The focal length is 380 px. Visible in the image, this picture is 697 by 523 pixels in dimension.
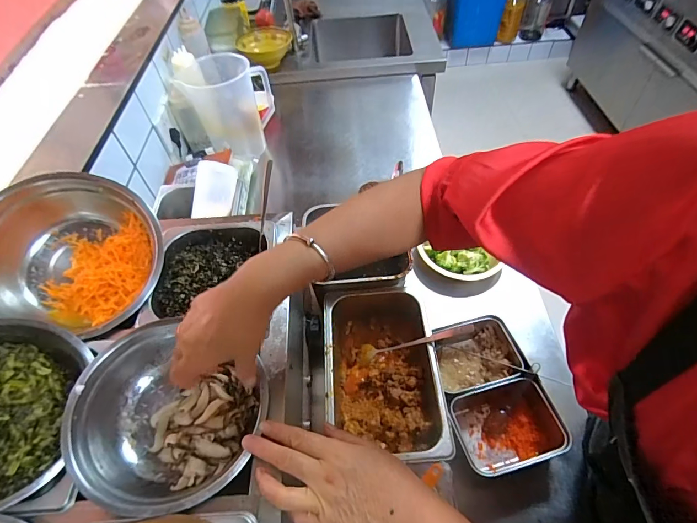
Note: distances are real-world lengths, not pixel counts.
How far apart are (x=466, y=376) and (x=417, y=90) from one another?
37.80 inches

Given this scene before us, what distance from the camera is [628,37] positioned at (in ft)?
6.079

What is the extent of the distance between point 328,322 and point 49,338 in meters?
0.342

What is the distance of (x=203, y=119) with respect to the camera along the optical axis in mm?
994

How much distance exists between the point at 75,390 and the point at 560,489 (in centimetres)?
60.5

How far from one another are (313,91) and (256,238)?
2.982ft

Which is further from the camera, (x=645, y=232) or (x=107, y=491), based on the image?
(x=107, y=491)

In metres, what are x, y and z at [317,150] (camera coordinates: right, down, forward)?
(-0.085, -0.301, 1.063)

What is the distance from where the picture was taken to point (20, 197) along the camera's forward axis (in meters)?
0.470

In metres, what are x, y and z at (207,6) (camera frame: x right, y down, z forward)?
(-0.499, -0.899, 1.408)

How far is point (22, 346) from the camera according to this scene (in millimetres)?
415

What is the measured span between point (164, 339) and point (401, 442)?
336mm

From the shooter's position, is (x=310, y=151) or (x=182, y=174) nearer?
(x=182, y=174)

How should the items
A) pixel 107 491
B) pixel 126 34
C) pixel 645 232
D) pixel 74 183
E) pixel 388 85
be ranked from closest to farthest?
1. pixel 645 232
2. pixel 107 491
3. pixel 74 183
4. pixel 126 34
5. pixel 388 85

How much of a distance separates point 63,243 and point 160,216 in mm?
215

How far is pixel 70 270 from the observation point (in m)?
0.510

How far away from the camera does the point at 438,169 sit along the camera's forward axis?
1.175 ft

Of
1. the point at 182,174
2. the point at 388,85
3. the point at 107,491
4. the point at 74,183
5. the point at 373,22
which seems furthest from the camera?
the point at 373,22

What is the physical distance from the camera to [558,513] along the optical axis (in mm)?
483

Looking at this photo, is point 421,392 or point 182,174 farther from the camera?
point 182,174

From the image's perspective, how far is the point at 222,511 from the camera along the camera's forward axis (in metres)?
0.331

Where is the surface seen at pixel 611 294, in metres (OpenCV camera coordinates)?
(0.203, 0.026, 0.290)

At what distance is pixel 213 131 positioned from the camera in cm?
103.1
